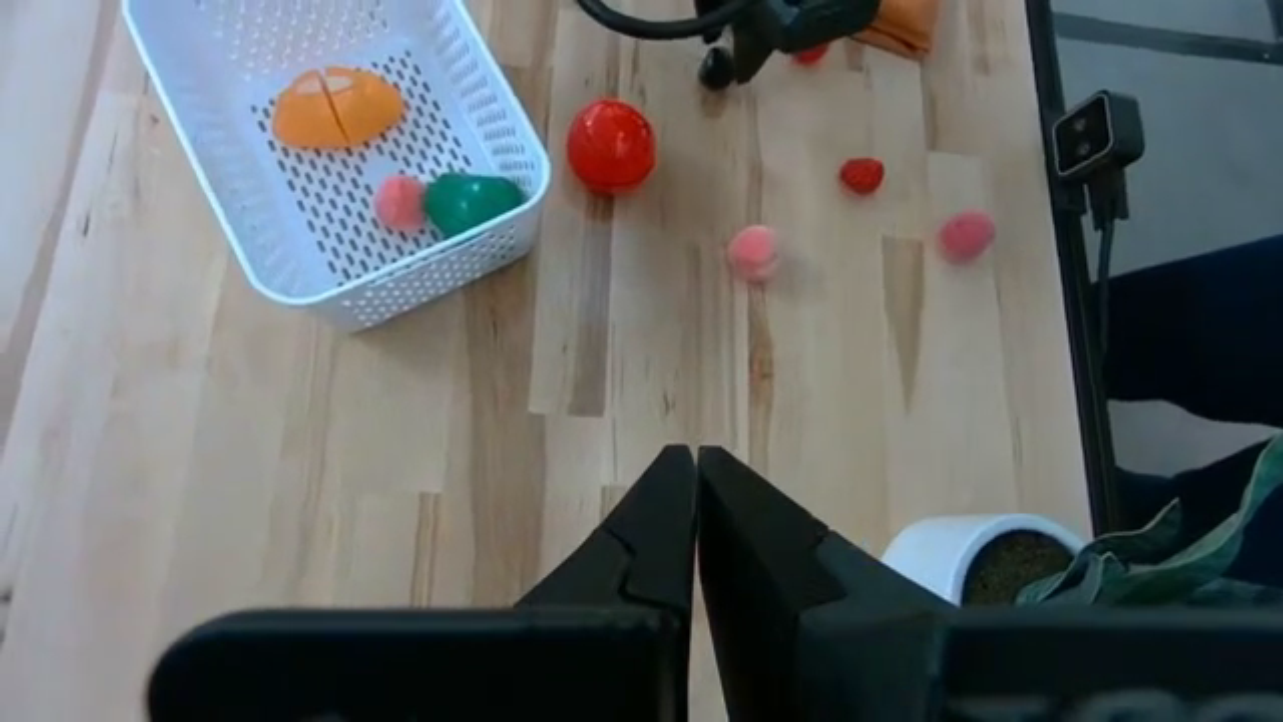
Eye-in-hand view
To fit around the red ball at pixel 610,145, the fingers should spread 5.3 cm.
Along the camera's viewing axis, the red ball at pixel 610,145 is 38.3 cm out.
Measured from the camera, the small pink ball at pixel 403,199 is 36.8 cm away.
